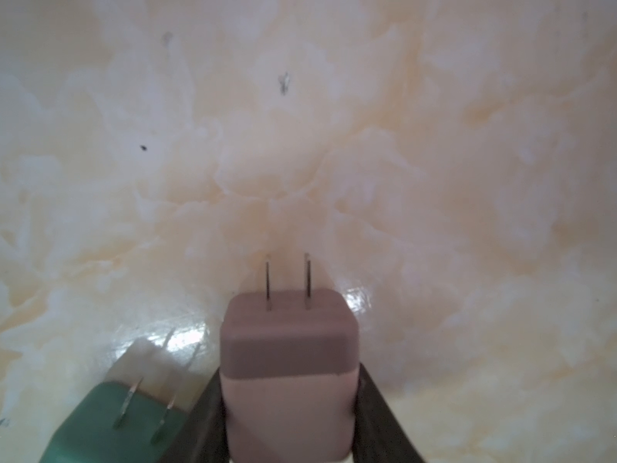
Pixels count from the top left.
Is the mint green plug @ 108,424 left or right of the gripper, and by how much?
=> 0.059 meters left
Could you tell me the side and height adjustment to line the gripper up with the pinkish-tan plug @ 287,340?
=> 0.000 meters left, then 0.031 meters up
